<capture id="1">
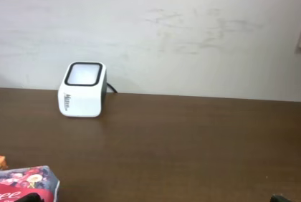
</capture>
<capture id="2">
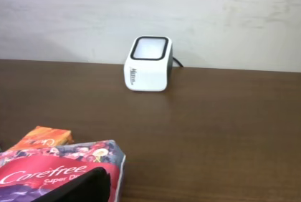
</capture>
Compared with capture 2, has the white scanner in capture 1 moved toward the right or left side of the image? Left.
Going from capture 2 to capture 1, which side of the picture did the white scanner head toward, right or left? Left.
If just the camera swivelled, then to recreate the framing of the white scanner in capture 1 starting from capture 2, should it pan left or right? Right.
